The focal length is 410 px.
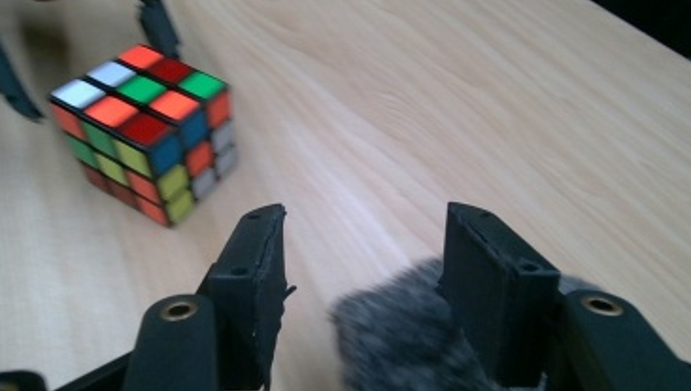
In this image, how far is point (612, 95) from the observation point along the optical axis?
0.350 metres

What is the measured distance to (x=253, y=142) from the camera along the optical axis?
0.826ft

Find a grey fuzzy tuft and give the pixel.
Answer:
[414,356]

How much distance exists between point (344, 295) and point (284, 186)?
0.242 ft

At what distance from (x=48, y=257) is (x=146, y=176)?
64 mm

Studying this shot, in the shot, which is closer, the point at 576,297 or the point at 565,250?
the point at 576,297

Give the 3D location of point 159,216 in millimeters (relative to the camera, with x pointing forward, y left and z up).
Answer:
(199, 92, -10)

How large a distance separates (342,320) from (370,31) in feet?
0.854

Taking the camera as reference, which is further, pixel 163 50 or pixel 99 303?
pixel 163 50

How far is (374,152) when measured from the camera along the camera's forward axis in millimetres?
263

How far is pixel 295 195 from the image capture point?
231mm

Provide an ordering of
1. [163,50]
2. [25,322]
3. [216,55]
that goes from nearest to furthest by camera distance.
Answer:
[25,322]
[163,50]
[216,55]

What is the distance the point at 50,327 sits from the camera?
0.167 meters

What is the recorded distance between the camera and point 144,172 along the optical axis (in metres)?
0.177

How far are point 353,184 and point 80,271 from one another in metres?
0.147

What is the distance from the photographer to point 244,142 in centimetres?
25.1

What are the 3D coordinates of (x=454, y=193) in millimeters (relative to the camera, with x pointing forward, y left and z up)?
(252, -66, 1)

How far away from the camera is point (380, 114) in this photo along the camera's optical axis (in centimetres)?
28.8
